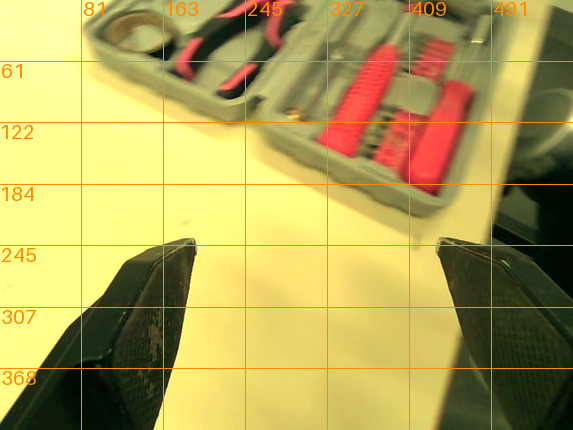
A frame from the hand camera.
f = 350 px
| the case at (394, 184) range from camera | 19.1 centimetres |
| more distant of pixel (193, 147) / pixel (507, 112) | pixel (507, 112) |
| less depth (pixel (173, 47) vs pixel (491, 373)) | pixel (491, 373) |
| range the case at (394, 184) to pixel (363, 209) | 2.4 centimetres |
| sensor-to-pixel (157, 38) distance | 22.8 centimetres |
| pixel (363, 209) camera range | 20.6 centimetres |
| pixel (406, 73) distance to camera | 24.0 centimetres |
